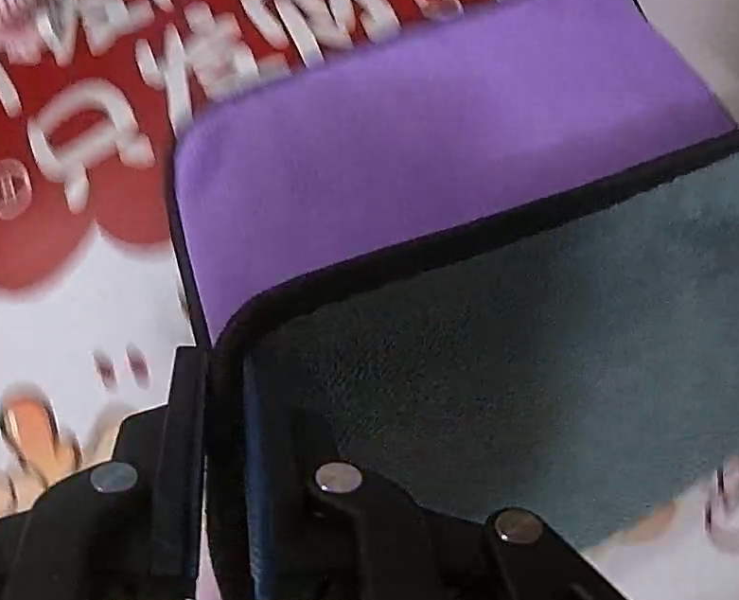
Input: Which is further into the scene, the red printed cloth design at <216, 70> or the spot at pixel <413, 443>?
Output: the red printed cloth design at <216, 70>
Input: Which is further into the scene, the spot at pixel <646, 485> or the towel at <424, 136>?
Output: the towel at <424, 136>
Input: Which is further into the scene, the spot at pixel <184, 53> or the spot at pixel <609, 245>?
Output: the spot at pixel <184, 53>
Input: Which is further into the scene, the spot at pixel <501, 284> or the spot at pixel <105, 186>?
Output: the spot at pixel <105, 186>
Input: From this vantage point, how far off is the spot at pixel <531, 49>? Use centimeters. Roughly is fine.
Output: 27 cm
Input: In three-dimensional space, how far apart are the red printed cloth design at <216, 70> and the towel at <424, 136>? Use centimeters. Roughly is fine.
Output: 11 cm
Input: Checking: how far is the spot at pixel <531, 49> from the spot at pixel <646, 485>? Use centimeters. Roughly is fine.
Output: 21 cm
